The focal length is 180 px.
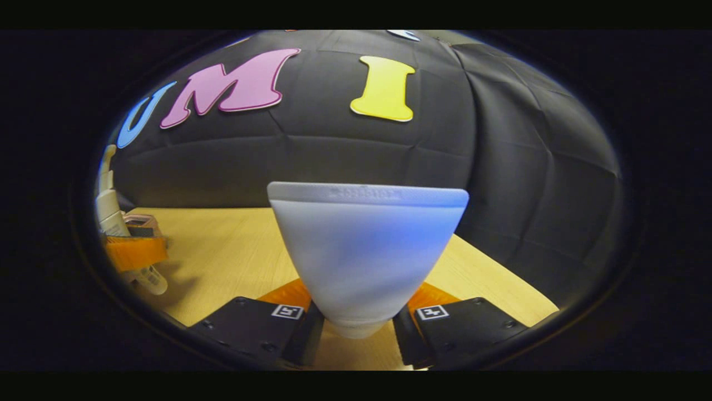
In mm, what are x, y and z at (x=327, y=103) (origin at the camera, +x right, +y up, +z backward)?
(-67, 261, -337)

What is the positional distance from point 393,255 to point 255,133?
41.0 cm

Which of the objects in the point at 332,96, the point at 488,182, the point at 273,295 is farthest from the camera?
the point at 488,182

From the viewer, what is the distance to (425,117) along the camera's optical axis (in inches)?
16.80

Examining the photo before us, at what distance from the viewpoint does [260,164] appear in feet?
1.199

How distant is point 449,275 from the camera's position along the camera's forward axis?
20.6 centimetres

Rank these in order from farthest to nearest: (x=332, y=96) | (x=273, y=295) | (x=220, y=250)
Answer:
(x=332, y=96)
(x=220, y=250)
(x=273, y=295)

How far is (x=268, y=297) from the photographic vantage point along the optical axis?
9.2 centimetres

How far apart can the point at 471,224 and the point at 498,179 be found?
9.09 inches

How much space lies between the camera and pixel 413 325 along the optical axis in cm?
7.0

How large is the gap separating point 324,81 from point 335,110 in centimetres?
9.2

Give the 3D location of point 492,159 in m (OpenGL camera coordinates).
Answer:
(0.504, 0.193, -0.499)

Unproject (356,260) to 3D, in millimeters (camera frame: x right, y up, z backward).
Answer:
(0, -22, -59)

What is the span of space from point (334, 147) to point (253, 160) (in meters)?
0.199

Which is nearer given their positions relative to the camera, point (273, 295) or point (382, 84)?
point (273, 295)

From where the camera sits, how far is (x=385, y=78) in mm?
339

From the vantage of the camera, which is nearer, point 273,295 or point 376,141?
point 273,295

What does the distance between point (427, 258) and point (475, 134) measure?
69.5 centimetres

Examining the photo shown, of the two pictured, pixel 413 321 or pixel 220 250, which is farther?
pixel 220 250

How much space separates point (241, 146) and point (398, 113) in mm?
401

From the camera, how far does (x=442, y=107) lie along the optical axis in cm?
42.6

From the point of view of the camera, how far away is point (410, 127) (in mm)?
425

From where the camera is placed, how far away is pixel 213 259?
19.6 centimetres
